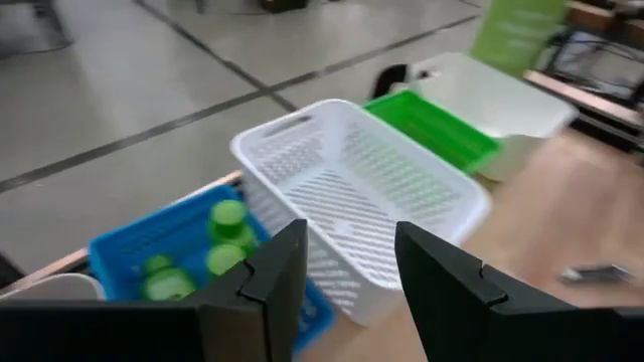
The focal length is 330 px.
In a horizontally flipped print of this photo, which half, left or right, should you tell a friend to check for the small green bottle at 168,285?
right
If you push the blue basket at 168,232 toward the centre of the photo, on which side of it are you, left or right?
left
Poking the small green bottle at 168,285 so it moves toward the image's vertical centre line: left or right side?
left
